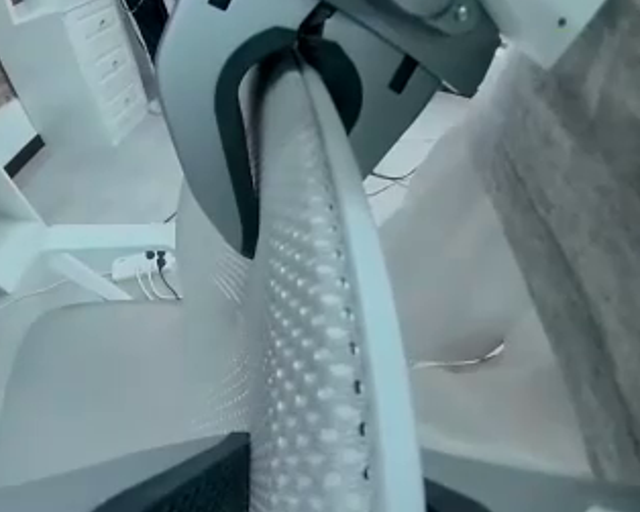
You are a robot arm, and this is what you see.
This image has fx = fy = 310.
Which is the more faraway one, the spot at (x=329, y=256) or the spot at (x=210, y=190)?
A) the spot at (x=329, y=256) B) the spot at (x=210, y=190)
B

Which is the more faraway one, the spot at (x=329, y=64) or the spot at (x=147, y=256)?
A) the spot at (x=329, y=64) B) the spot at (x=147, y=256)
B

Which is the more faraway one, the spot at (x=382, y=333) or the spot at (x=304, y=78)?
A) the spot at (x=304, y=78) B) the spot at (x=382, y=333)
A

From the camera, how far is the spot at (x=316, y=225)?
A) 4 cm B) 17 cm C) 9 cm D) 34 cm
C

